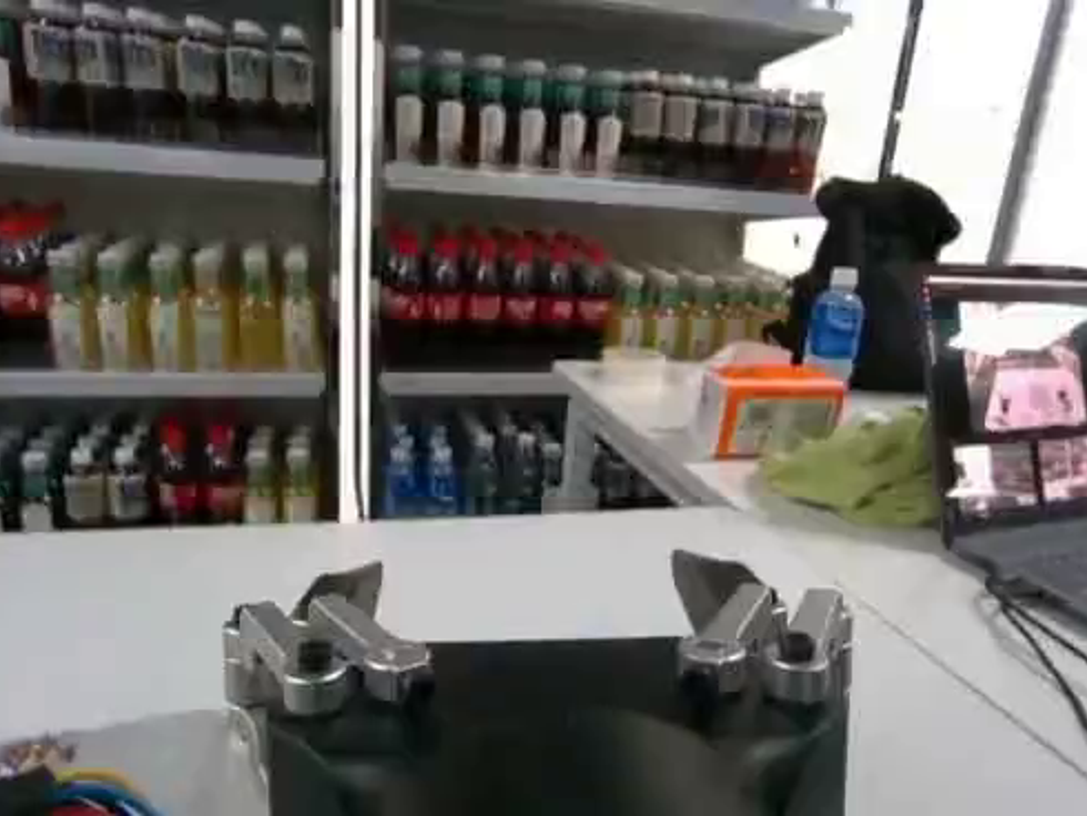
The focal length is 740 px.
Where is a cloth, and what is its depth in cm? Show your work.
Position in the image: (857, 471)
Endpoints: (841, 426), (853, 518)
Size in pixels = sqrt((853 - 841)**2 + (518 - 426)**2) = 93 px
True size ~ 9.3 cm
Distance from the camera = focal length * true size / size in pixels = 740 * 9.3 / 93 = 74.0 cm
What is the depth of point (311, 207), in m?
1.56
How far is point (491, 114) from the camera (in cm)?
127.1
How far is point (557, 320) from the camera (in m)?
1.39
